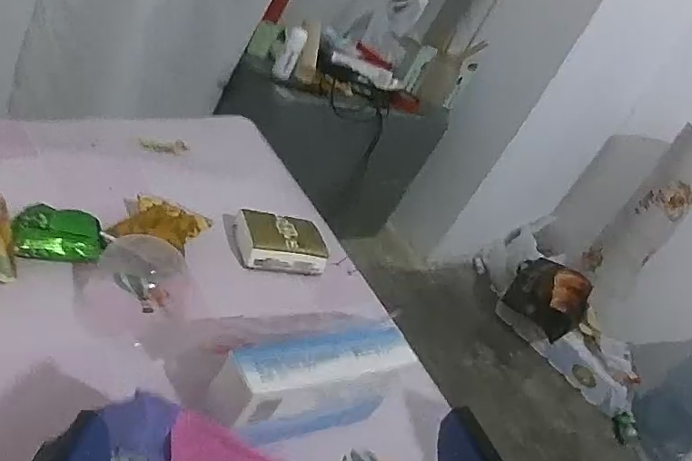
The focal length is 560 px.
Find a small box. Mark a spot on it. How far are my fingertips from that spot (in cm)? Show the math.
Where the fingertips would meet: pixel (277, 425), depth ≈ 13.1 cm
Small box: pixel (271, 243), depth ≈ 46.6 cm
Forward = object depth - fingertip depth = 46.6 - 13.1 = 33.5 cm
Right of the fingertips ≈ -0.6 cm
Down from the fingertips ≈ -6.4 cm
Total distance = √(forward² + right² + down²) = √(33.5² + (-0.6)² + (-6.4)²) = 34.1 cm
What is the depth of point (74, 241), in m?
0.38
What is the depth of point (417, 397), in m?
0.44
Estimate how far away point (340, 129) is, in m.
1.11
